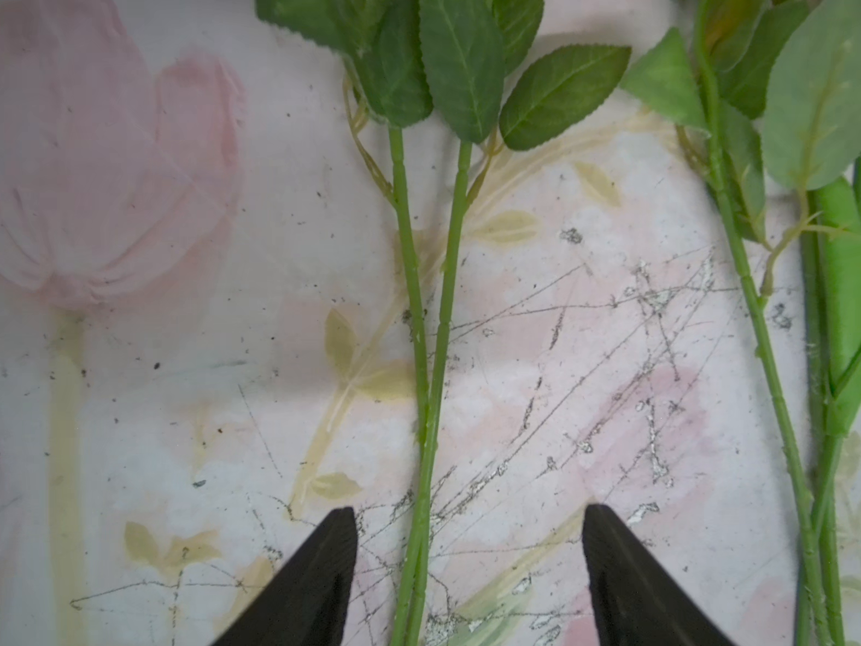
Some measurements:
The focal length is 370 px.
Q: Which direction, right or left, do you sweep the pink tulip at (x=95, y=156) to get it farther from the gripper, as the camera sees it?
A: left B: right
A: A
Q: In a per-half count of items, which half's total, right or left, does the pink tulip at (x=95, y=156) add to?
A: left B: right
A: A
